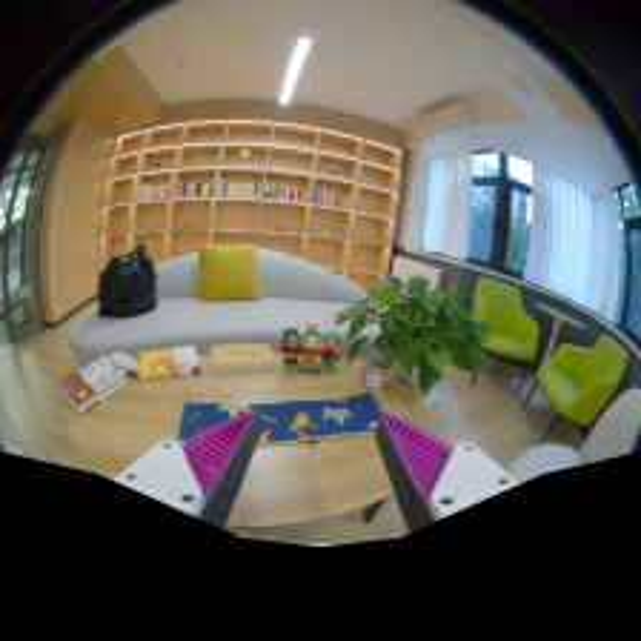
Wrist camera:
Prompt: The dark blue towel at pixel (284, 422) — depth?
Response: Roughly 0.5 m from the viewpoint.

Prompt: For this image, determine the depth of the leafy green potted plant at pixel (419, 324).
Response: Approximately 0.6 m.

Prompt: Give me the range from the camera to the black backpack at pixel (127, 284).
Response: It's roughly 1.0 m from the lens.

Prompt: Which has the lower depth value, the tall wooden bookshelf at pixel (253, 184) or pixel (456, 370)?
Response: Pixel (456, 370) is closest.

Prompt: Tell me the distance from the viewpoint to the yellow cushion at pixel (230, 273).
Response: The camera is 1.5 m from the yellow cushion at pixel (230, 273).

